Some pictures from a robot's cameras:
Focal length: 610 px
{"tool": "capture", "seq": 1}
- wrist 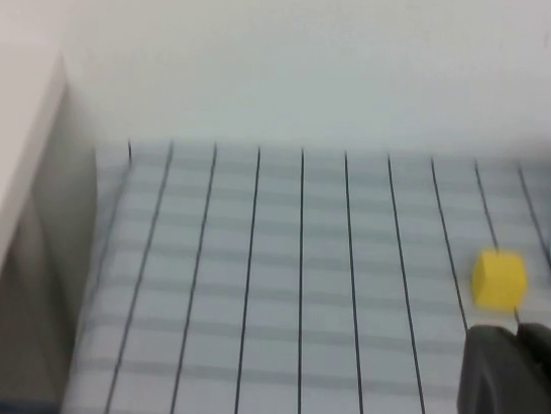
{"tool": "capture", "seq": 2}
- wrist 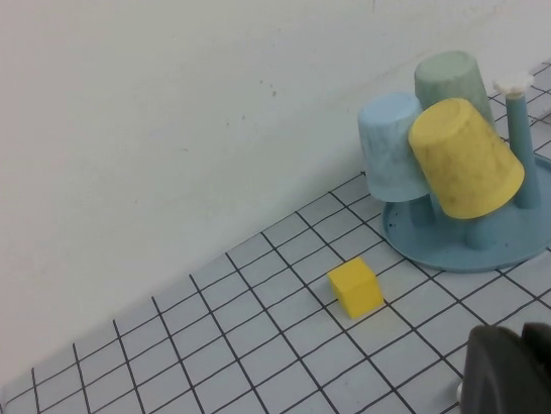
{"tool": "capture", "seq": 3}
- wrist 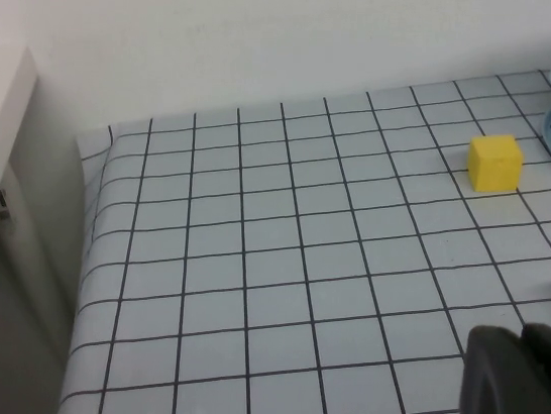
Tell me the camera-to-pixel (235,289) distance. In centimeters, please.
50.9 cm
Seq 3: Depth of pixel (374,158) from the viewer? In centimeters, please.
64.1 cm
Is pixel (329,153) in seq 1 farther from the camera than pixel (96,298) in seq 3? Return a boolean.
true
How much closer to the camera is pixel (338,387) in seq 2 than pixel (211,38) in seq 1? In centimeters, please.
9.7 cm
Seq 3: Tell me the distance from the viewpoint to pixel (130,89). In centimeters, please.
71.9 cm
